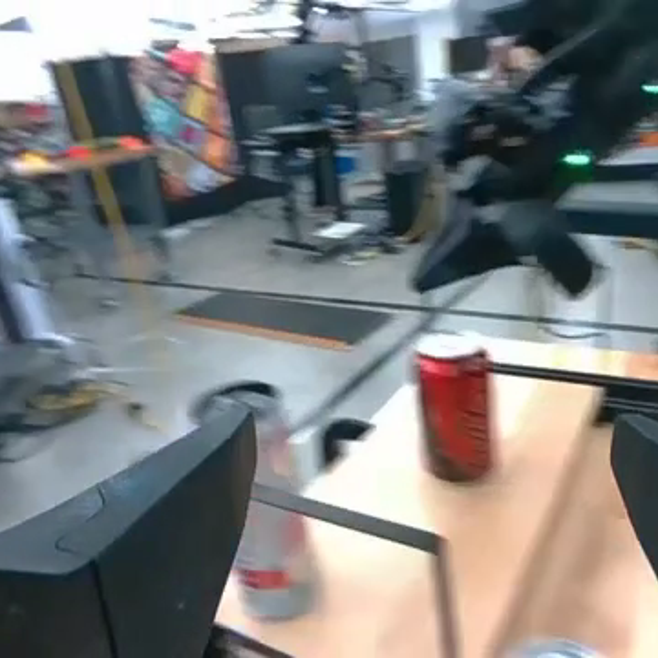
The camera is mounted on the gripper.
The side-to-side move that centers the gripper on the red can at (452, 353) is 44 mm to the right.
Measured along the approach axis, the fingertips are short of the red can by 339 mm.
